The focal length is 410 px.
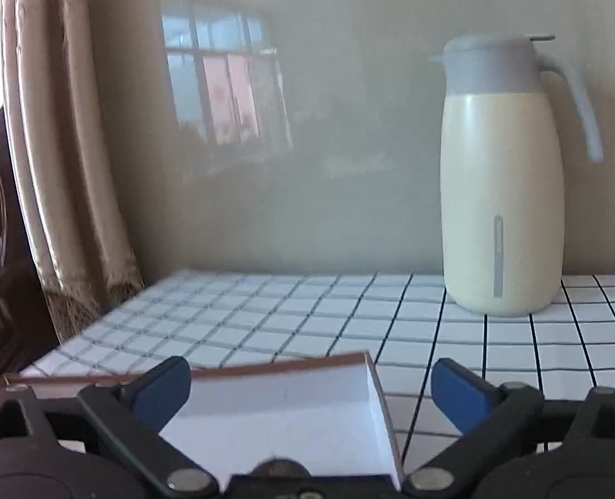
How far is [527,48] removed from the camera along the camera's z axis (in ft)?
1.011

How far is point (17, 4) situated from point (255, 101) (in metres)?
0.478

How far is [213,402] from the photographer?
0.964 feet

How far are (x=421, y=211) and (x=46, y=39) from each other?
0.653 meters

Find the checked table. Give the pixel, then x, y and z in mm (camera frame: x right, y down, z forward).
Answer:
(599, 332), at (272, 75, 310)

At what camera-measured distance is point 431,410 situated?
0.275 metres

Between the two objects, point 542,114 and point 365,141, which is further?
point 365,141

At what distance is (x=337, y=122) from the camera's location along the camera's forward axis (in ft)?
1.661

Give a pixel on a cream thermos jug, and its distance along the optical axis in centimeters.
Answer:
[502, 188], 33.9 centimeters

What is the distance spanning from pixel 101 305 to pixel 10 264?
8.80 inches

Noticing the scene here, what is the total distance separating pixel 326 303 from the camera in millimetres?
471

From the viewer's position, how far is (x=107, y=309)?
653mm

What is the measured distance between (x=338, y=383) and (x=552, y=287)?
0.810 ft

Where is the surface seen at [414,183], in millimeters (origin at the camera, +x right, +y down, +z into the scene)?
(131, -82, 492)

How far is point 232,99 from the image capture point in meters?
0.553

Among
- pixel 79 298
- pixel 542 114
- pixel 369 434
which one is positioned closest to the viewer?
pixel 369 434

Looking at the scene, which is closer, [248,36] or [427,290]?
[427,290]

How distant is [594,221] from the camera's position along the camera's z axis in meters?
0.411

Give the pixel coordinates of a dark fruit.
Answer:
[281,468]

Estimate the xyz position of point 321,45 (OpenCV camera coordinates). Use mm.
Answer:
(17, -261, 482)
